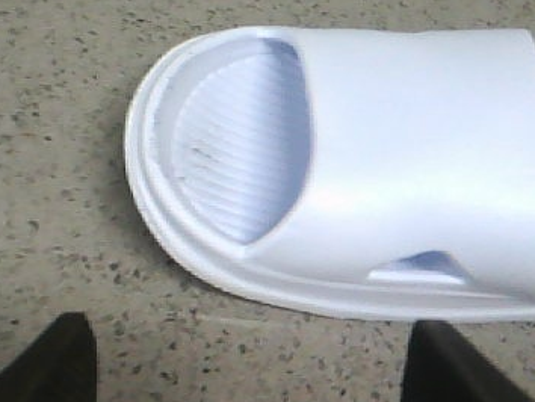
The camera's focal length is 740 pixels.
* **measured depth of the slipper near (339, 173):** 207mm
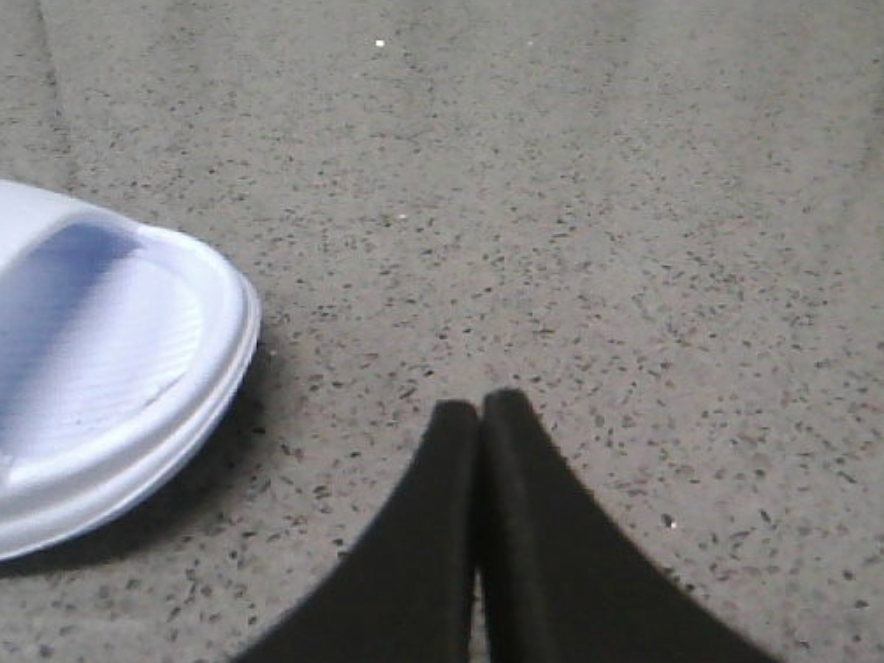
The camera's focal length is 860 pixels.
* **measured depth of the slipper near (86, 336):** 196mm
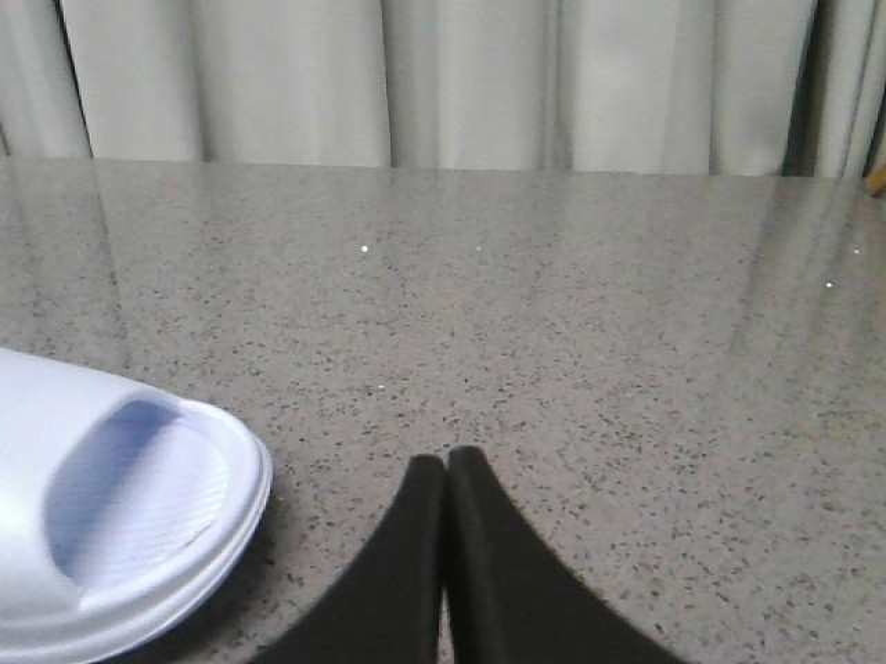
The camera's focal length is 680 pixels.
* **measured depth of the slipper near (133, 484):** 203mm
